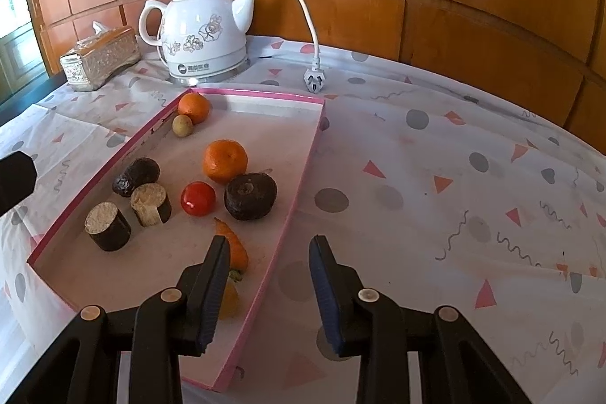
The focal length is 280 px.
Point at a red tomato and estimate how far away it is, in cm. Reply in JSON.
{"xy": [198, 198], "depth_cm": 21.4}
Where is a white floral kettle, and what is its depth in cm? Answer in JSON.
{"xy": [204, 36], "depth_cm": 38.0}
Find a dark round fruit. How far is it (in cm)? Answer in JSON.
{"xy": [250, 196], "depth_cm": 20.9}
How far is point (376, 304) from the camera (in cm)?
7.1
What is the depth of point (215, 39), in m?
0.388
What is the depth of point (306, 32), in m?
0.472
